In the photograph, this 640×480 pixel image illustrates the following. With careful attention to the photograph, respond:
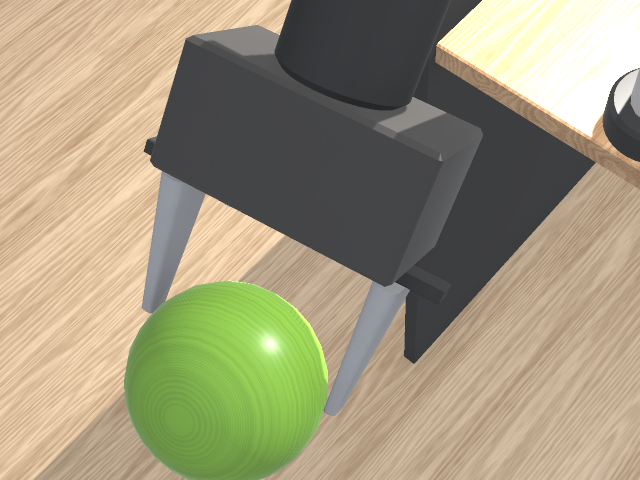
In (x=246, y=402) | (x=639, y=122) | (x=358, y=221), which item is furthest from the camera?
(x=639, y=122)

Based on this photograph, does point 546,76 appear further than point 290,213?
Yes

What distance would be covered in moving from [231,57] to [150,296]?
11.0 centimetres

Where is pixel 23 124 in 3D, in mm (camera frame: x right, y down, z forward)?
(-537, -209, 1854)

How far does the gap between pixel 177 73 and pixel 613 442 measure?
1288 mm

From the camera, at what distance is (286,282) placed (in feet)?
5.444

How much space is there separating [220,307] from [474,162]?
0.895 metres

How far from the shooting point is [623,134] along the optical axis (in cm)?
85.3

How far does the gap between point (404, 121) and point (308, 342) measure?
0.096 metres

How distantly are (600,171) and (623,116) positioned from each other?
90.4 centimetres

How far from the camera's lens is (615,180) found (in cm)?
171.9

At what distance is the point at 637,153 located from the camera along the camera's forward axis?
858 mm

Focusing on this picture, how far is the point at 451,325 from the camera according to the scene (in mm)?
1603

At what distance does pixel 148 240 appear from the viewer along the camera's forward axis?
1.715 metres

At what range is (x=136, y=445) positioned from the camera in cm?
153.5

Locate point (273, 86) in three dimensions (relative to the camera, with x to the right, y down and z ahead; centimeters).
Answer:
(-1.5, -5.1, 33.7)

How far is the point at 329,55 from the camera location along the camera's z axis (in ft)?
1.077

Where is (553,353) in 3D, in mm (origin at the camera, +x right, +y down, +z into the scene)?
(358, 174, 1570)

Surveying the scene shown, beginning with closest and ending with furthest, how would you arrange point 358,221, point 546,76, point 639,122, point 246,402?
point 358,221
point 246,402
point 639,122
point 546,76

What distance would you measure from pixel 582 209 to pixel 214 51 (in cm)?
143.1

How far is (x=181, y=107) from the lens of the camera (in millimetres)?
353

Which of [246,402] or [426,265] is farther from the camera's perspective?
[426,265]
